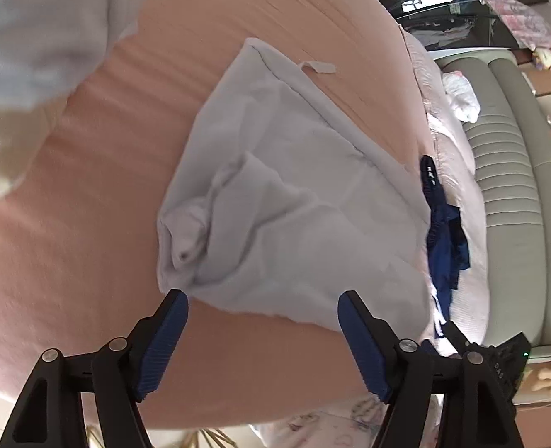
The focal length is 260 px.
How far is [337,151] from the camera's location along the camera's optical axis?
0.26 metres

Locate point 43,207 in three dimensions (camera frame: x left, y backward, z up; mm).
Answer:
(130, -100, 10)

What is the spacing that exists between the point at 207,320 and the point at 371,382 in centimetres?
11.7

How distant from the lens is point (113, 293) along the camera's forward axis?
122mm

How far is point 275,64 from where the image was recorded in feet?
0.76

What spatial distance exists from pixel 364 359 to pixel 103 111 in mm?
195

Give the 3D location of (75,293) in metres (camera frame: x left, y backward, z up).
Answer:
(0.111, -0.107, -0.039)

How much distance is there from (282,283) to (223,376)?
84 mm

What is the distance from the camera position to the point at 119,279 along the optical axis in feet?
0.41

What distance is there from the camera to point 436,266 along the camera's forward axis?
454mm

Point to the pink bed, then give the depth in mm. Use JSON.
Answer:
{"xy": [58, 265], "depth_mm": 103}

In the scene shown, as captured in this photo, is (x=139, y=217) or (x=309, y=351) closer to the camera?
(x=139, y=217)

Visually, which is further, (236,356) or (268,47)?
(268,47)

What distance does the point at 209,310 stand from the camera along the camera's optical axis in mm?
161

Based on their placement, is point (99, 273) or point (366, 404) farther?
point (366, 404)

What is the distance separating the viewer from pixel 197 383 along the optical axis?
14.4 cm

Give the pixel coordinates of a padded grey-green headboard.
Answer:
(514,199)

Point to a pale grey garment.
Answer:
(286,199)

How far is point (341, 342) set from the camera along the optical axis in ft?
0.79

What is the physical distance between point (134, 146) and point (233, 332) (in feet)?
0.47
